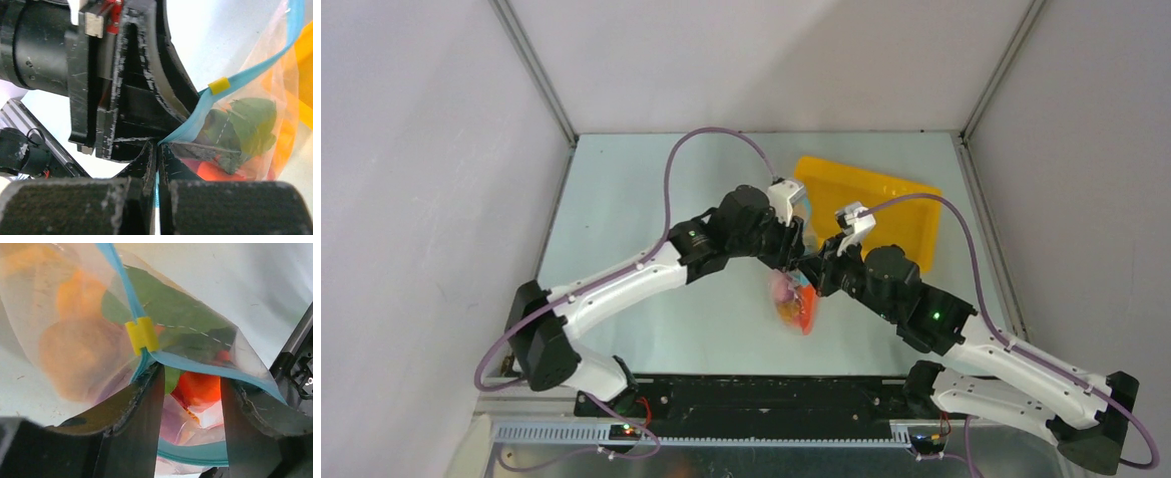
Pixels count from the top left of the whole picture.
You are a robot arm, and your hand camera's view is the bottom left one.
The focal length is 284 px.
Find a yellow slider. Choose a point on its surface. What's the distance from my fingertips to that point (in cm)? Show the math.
Where the fingertips would meet: pixel (189, 366), depth ~ 14.9 cm
Yellow slider: pixel (141, 336), depth ~ 12.0 cm
Ahead = object depth - fingertip depth = 12.0 - 14.9 = -2.9 cm
Right of the fingertips ~ -2.1 cm
Down from the fingertips ~ -1.6 cm
Straight-line distance = sqrt(ahead**2 + right**2 + down**2) = sqrt((-2.9)**2 + (-2.1)**2 + (-1.6)**2) = 3.9 cm
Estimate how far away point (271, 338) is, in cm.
42.8
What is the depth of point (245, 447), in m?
0.078
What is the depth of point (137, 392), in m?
0.098
